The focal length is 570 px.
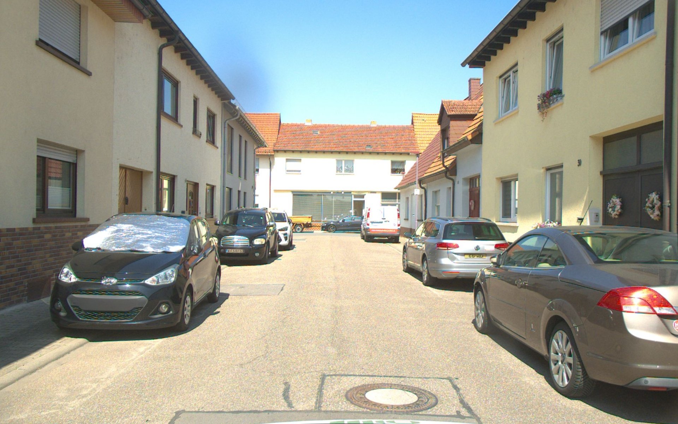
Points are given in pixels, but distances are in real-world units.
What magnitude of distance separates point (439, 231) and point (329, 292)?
8.98 feet

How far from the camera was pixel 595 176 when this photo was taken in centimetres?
1092

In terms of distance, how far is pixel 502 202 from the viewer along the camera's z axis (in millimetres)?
16995

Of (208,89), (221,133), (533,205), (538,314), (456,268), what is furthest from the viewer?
(221,133)

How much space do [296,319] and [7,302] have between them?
14.2ft

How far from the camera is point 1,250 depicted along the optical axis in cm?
828

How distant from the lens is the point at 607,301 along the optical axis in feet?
14.7

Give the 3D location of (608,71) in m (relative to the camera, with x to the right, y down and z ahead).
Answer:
(4.74, -2.34, 10.25)

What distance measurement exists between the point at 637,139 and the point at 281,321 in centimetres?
671

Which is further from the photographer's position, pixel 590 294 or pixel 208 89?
pixel 208 89

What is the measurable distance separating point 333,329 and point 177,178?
12.0 metres

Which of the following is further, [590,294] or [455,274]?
[455,274]

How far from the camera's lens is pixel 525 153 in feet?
47.3

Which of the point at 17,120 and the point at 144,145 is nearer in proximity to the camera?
the point at 17,120

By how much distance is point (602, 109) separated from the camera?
1043 centimetres

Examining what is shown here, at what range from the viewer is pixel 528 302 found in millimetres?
5992

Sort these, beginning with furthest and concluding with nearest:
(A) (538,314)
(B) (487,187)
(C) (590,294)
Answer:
(B) (487,187) > (A) (538,314) > (C) (590,294)

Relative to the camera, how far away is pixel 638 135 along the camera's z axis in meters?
9.70

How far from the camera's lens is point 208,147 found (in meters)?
22.4

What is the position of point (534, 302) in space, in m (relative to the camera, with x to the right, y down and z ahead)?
(1.95, 0.92, 5.85)

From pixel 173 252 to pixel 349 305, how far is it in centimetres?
316

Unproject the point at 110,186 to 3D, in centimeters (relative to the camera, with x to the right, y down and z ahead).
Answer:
(-515, -47, 1252)

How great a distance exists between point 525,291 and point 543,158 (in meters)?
7.94
